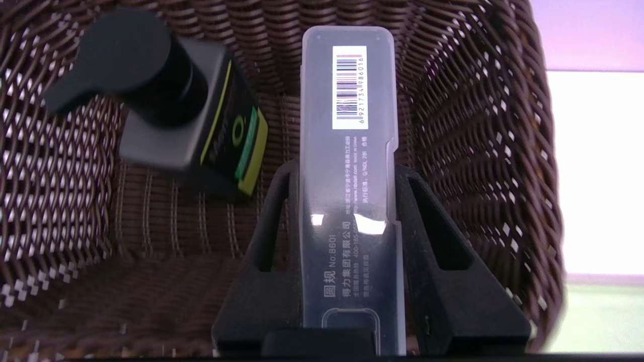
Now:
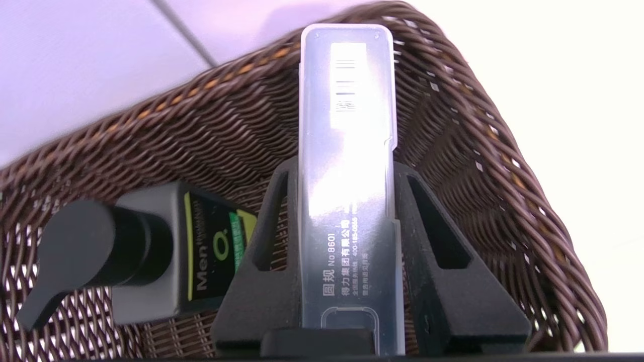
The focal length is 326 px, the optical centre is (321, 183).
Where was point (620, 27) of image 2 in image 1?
out of view
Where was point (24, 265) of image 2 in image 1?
[20, 74]
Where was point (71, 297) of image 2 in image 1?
[57, 129]
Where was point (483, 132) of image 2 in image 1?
[529, 118]
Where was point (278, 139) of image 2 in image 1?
hidden
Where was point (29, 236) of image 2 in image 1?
[35, 46]
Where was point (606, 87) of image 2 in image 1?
[623, 142]
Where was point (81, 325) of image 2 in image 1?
[59, 159]
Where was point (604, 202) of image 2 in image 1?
[576, 237]
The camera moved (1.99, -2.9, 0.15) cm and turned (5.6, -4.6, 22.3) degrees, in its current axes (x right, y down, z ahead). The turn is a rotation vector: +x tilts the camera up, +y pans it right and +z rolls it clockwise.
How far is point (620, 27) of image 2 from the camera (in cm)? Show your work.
In image 1: out of view, so can't triangulate
Estimated depth: about 25.1 cm
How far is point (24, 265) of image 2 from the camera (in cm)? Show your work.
In image 1: (20, 74)
Lens distortion: small
Corrected for the turn = (20, 74) rotated by (-5.6, 4.6, -22.3) degrees = (56, 221)
Parallax in y = 221 - 265 = -44 px
Pixels from centre = 221 - 183 = 38 px
Depth = (focal length * move down - pixels from centre * move ahead) / parallax = (326 * (-2.9) - 38 * 0.15) / (-44) = (-945.4 - 5.7) / (-44) = -951.1 / (-44) = 21.6 cm
